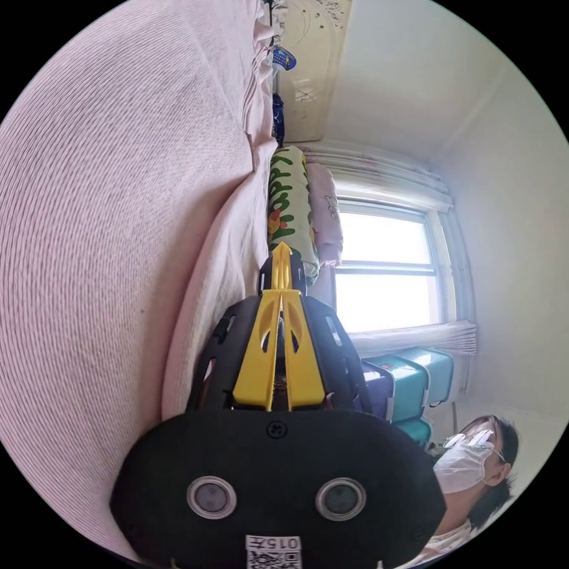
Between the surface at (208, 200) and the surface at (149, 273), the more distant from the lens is the surface at (208, 200).
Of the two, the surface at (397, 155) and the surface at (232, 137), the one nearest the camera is the surface at (232, 137).
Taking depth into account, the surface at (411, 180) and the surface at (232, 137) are 2.5 meters apart.
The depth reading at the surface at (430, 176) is 1.7 meters.
